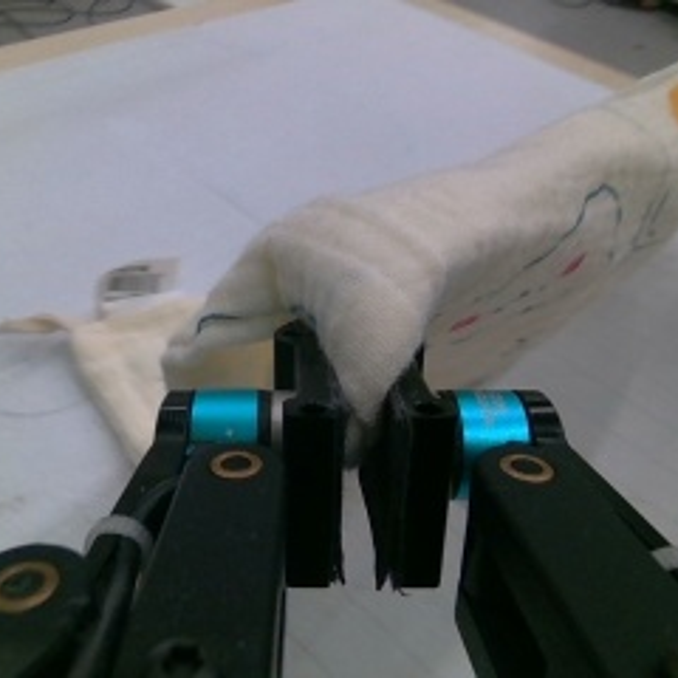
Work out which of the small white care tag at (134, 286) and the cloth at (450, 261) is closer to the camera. the cloth
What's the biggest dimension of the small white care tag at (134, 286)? 3.4 centimeters end to end.
